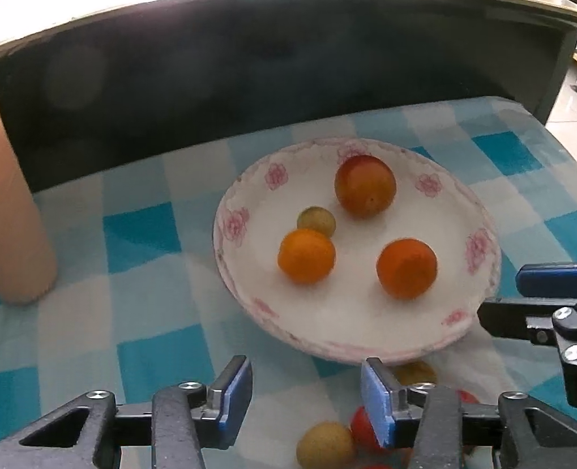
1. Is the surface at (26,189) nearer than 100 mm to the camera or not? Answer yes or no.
no
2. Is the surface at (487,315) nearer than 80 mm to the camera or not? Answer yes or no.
no
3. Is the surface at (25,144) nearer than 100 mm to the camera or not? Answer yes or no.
no
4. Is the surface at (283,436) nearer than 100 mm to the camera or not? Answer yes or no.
no
